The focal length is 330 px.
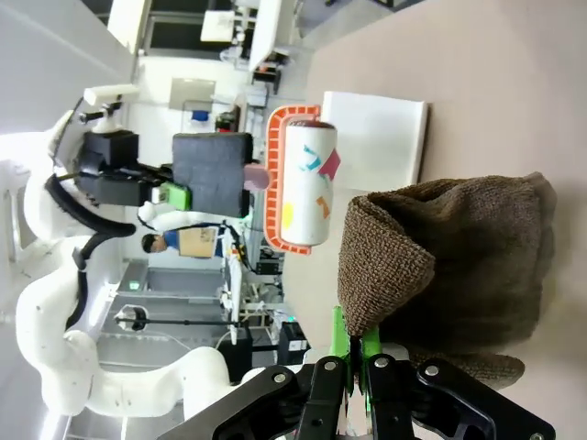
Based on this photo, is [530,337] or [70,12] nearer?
[530,337]

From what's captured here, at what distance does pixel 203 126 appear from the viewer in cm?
530.9

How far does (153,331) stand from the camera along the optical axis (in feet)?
13.56

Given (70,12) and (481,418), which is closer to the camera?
(481,418)

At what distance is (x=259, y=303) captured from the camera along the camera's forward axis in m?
2.26

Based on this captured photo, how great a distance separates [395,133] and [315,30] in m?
3.19

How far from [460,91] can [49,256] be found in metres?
3.41

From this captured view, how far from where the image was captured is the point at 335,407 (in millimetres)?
82

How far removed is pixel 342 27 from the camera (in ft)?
7.42

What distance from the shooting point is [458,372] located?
3.42 inches

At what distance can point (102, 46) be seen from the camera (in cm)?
331.1

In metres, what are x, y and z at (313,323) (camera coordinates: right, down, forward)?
(0.046, 0.176, 0.615)

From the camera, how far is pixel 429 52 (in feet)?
1.01

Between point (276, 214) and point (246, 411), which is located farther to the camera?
point (276, 214)

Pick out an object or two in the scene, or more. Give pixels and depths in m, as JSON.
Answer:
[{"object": "cloth", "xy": [459, 258], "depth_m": 0.146}]

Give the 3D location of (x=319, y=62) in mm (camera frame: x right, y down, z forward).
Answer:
(64, -348, 636)

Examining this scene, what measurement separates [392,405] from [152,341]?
451.0 cm

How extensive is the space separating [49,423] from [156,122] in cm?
472.0
